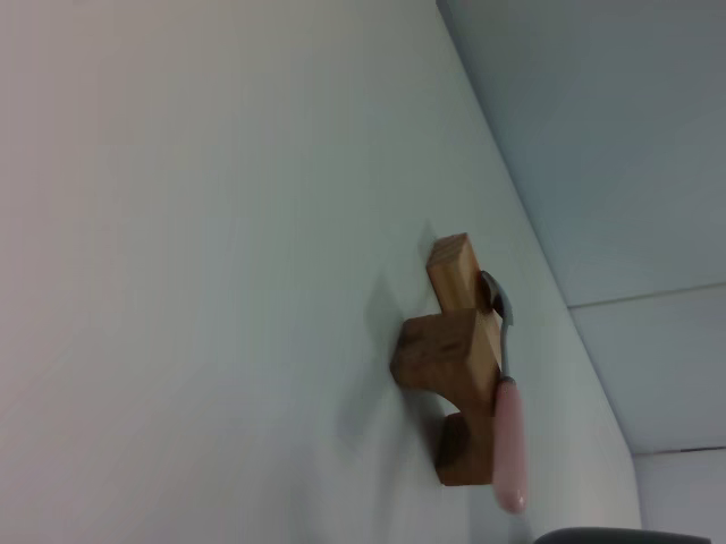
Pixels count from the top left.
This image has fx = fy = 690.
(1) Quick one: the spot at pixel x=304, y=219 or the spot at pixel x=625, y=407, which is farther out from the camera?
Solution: Between the spot at pixel x=625, y=407 and the spot at pixel x=304, y=219, the greater distance from the camera belongs to the spot at pixel x=625, y=407.
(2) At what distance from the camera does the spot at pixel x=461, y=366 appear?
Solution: From the viewpoint of this photo, the spot at pixel x=461, y=366 is 226 mm away.
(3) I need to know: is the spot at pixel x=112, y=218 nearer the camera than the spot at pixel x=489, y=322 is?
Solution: Yes.
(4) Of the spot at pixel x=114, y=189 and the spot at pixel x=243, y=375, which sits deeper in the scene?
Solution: Comparing how far the spot at pixel x=114, y=189 and the spot at pixel x=243, y=375 are from the camera, the farther is the spot at pixel x=243, y=375.
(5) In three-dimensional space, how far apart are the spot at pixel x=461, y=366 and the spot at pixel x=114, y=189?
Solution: The spot at pixel x=461, y=366 and the spot at pixel x=114, y=189 sit about 131 mm from each other.
